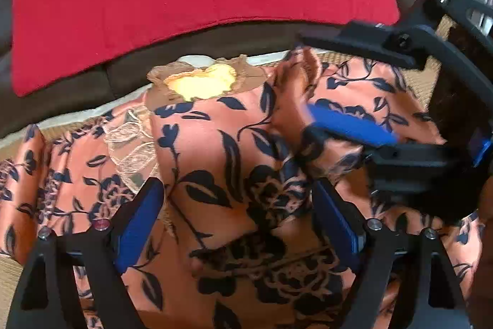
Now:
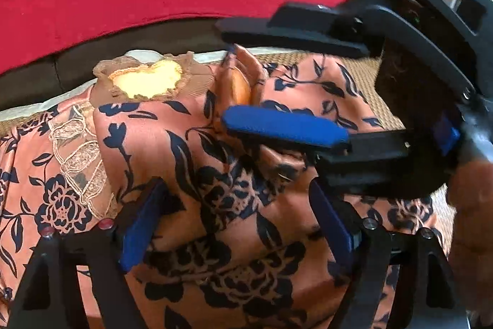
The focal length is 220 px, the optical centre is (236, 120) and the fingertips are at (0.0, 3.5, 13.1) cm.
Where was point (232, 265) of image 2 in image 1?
[287, 260]
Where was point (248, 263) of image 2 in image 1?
[303, 259]
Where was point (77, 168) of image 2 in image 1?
[134, 168]
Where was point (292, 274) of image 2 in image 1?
[343, 272]
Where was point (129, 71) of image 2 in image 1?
[183, 75]
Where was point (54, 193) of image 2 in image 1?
[109, 192]
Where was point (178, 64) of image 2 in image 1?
[232, 67]
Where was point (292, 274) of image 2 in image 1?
[343, 271]
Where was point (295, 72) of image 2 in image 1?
[346, 70]
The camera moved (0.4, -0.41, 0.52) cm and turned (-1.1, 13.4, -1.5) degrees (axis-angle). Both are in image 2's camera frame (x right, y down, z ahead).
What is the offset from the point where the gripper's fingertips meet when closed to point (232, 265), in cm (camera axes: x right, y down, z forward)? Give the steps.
Match in image 1: (287, 260)
Lens distortion: large, but it mostly cancels out here
Corrected for the turn = (287, 260) rotated by (1.1, -13.4, 1.5) degrees = (231, 251)
Shift in y = 251 - 265 = -14 px
Pixels from centre = 251 - 120 = 131 px
Depth = (focal length * move down - pixels from centre * move ahead) / shift = (220 * (-0.41) - 131 * 0.52) / (-14) = (-90.2 - 68.12) / (-14) = -158.32 / (-14) = 11.3 cm
Right of the camera ≈ -0.2 cm
Down from the camera ≈ 8.8 cm
From the fingertips = (right, down, depth) - fingertips = (-0.2, 8.8, 11.3) - (0.0, 3.5, 13.1) = (-0.2, 5.3, -1.8) cm
If I closed now, would that point be between the fingertips? no
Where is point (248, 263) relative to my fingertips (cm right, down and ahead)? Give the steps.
Match in image 1: (303, 259)
Lens distortion: large, but it mostly cancels out here
Corrected for the turn = (303, 259) rotated by (1.1, -13.4, 1.5) degrees = (246, 249)
Shift in y = 249 - 263 = -14 px
Pixels from centre = 249 - 120 = 129 px
Depth = (focal length * move down - pixels from centre * move ahead) / shift = (220 * (-0.41) - 129 * 0.52) / (-14) = (-90.2 - 67.08) / (-14) = -157.28 / (-14) = 11.2 cm
Right of the camera ≈ 0.8 cm
Down from the camera ≈ 8.6 cm
From the fingertips = (right, down, depth) - fingertips = (0.8, 8.6, 11.2) - (0.0, 3.5, 13.1) = (0.8, 5.1, -1.9) cm
If I closed now, would that point be between the fingertips? no
